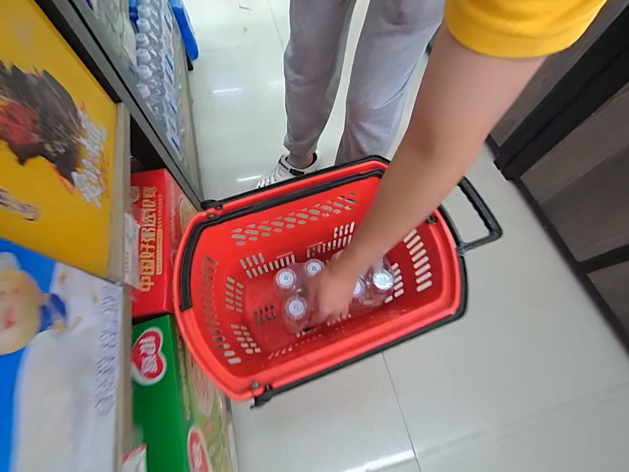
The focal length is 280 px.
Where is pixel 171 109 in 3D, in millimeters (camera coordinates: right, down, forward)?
(-397, -352, 781)

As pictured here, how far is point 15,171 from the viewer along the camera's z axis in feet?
0.745

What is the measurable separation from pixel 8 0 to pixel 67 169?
15.4 cm

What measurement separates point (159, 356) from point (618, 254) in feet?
3.695

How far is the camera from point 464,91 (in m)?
0.229

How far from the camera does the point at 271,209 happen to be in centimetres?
55.2

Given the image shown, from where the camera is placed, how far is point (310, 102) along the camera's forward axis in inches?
28.07

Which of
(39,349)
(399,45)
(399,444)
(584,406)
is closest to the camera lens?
(39,349)

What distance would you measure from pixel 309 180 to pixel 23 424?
0.473 metres

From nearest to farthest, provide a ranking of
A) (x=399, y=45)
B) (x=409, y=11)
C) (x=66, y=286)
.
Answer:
(x=66, y=286) < (x=409, y=11) < (x=399, y=45)

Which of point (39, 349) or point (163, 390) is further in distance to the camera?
point (163, 390)

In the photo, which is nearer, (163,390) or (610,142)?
(163,390)

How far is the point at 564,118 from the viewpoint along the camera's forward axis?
0.834m

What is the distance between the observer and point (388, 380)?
0.776 meters

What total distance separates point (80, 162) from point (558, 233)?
119.7cm

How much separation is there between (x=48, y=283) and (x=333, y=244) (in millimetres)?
622

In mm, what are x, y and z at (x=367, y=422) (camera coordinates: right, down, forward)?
(141, 494, 746)

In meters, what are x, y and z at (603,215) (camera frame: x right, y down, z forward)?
(0.776, -0.056, 0.753)

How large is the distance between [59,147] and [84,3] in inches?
9.55

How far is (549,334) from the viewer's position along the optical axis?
95.1 cm

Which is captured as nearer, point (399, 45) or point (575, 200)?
point (399, 45)

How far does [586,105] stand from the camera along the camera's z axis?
0.779 meters

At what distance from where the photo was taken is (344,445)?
0.735 m
